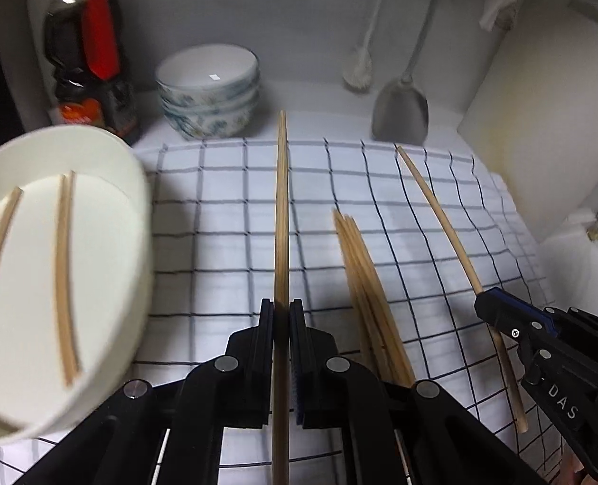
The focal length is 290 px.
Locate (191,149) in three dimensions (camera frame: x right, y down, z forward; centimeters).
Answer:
(-11.9, -10.4, 29.8)

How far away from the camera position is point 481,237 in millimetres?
323

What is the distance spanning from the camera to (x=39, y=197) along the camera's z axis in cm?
21.4

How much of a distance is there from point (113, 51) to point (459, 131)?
1.923 feet

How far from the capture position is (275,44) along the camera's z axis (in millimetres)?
331

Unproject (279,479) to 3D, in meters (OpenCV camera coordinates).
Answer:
(-0.006, 0.100, 0.092)

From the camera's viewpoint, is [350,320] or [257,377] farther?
[350,320]

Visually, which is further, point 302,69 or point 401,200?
point 302,69

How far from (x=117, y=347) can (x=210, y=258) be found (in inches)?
4.92

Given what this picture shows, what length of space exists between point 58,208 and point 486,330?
0.453 m

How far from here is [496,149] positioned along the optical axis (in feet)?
1.342

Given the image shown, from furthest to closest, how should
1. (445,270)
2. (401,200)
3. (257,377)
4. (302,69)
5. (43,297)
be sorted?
(302,69) > (401,200) > (445,270) > (43,297) > (257,377)

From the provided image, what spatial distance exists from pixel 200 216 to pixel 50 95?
346 millimetres

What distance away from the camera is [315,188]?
1.029ft

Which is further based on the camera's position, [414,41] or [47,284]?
[414,41]

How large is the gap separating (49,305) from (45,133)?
0.176 m

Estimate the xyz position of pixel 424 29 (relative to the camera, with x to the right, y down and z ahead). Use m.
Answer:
(0.169, -0.276, 0.280)

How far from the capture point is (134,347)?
0.168 m

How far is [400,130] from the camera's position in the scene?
0.358 metres

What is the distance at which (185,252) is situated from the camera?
0.803ft

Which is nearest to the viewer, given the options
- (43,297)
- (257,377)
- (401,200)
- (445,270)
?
(257,377)

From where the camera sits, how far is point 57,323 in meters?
0.158

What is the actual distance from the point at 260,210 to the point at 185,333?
14.0 cm
